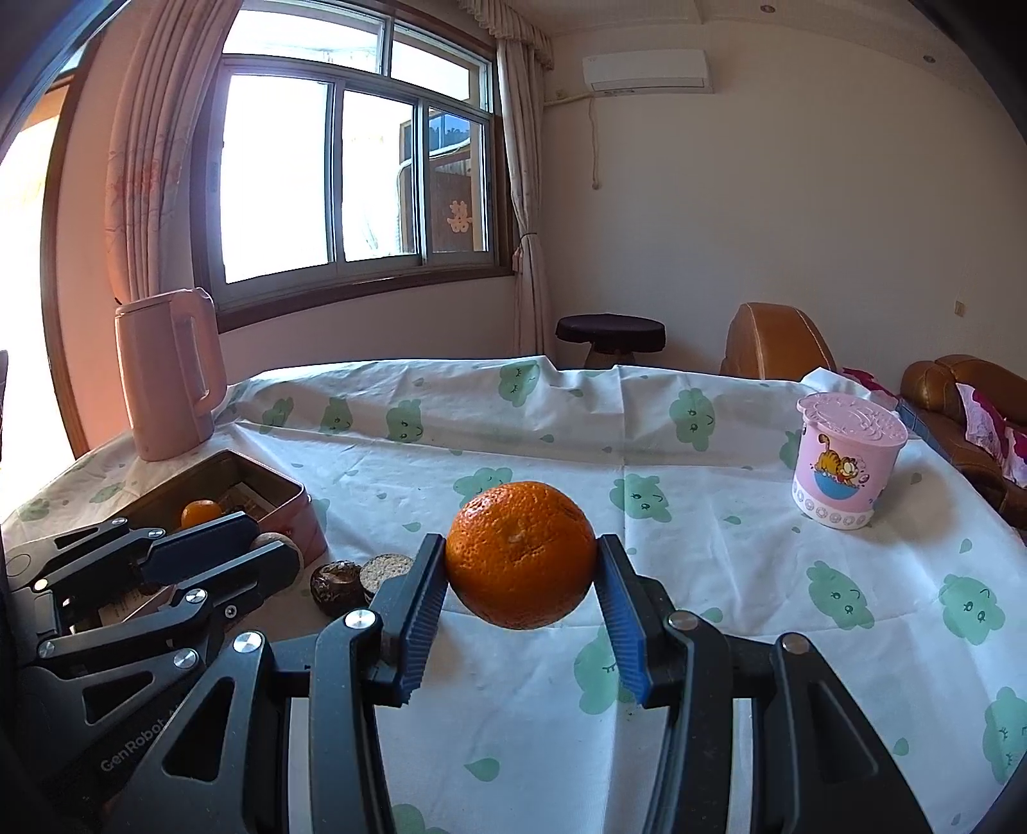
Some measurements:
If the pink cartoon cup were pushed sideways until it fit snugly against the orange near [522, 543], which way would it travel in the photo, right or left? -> Left
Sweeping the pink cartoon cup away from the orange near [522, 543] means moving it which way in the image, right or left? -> Right
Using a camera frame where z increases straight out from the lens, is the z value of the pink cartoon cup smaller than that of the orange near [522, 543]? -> No
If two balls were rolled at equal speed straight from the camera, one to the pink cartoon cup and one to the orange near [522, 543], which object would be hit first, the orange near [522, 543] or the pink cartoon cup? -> The orange
